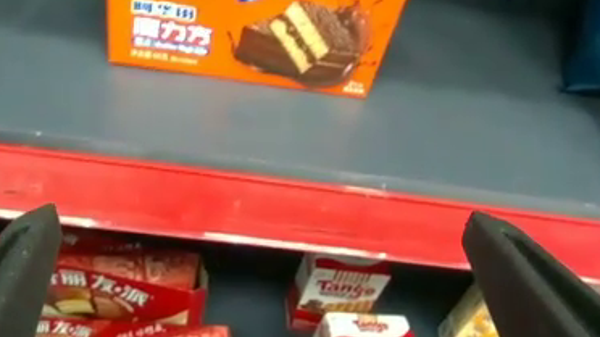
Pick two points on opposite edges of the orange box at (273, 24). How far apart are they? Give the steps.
Physical size ≈ 18.1 cm
Opposite edges: (107, 24), (397, 24)
Size in the image = 397 - 107 = 290 px
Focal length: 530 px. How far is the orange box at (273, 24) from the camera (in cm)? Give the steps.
Distance from the camera = focal length · physical size / size in the image = 530 · 18.1 / 290 = 33.1 cm
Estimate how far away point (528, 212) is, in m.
0.32
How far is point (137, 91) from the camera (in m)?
0.33
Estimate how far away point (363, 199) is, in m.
0.31
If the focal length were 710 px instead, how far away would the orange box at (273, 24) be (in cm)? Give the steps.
Distance from the camera = focal length · physical size / size in the image = 710 · 18.1 / 290 = 44.3 cm
